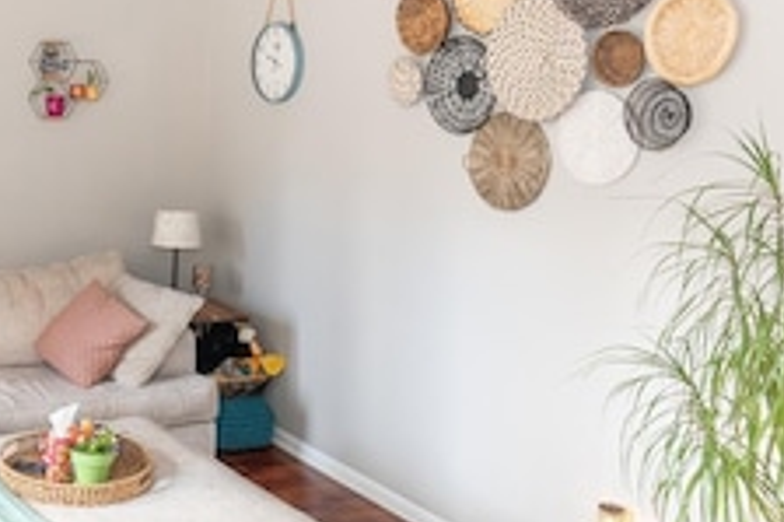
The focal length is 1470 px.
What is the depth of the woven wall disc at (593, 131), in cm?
448.8
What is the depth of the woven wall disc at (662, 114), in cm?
423.4
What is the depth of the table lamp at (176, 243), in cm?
666.0
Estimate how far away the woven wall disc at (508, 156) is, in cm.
489.1
